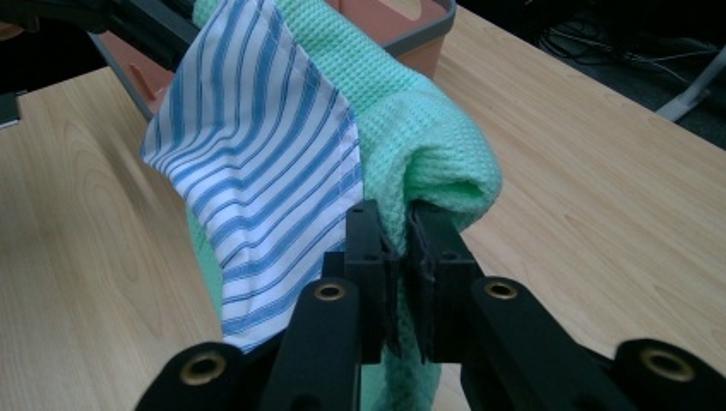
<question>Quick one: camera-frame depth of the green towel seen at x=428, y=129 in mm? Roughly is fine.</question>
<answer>93 mm</answer>
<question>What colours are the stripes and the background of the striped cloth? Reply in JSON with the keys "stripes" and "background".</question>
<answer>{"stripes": "blue", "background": "white"}</answer>
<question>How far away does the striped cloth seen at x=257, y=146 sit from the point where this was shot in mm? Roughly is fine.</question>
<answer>128 mm</answer>
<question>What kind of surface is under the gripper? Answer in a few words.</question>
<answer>A light wood-grain tabletop</answer>
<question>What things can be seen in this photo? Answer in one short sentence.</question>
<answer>A black gripper holds a green textured cloth beside a striped cloth, with a pinkish-brown bin on the table behind them and some cables in the background.</answer>
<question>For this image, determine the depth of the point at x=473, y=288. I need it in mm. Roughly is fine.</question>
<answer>67 mm</answer>
